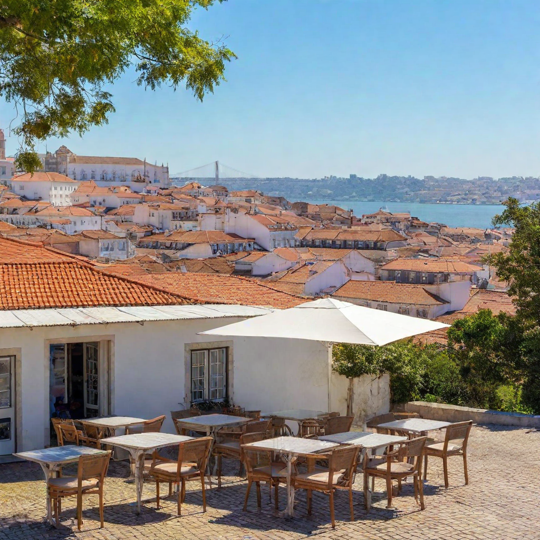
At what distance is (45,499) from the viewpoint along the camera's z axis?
7340 mm

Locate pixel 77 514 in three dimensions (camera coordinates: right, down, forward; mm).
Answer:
(-1673, 2128, 6410)

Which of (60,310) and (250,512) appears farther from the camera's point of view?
(60,310)

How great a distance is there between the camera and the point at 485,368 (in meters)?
13.1

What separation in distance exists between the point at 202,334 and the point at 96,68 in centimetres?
360

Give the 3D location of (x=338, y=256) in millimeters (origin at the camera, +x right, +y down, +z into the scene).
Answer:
(6591, -1298, 71062)

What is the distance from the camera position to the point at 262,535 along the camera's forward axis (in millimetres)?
6309

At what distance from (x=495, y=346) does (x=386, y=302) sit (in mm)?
29773

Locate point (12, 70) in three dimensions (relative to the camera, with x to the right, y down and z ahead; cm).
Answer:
(-267, -207, 764)

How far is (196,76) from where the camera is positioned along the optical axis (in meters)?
8.08

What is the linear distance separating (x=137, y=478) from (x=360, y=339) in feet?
9.08

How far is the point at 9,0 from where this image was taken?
6.35 m

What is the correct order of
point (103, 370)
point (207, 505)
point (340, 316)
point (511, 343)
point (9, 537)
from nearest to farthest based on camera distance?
point (9, 537) < point (207, 505) < point (340, 316) < point (103, 370) < point (511, 343)

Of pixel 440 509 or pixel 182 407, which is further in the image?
pixel 182 407

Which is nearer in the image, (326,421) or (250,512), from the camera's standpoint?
(250,512)

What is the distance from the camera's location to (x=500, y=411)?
11492 mm

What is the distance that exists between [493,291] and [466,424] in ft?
135

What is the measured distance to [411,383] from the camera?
1264cm

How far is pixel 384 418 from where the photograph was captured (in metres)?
9.05

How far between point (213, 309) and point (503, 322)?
545 cm

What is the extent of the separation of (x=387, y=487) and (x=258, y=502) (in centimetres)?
128

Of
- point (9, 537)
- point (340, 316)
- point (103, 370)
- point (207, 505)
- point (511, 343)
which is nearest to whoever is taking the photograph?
point (9, 537)

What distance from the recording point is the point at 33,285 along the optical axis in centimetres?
1114
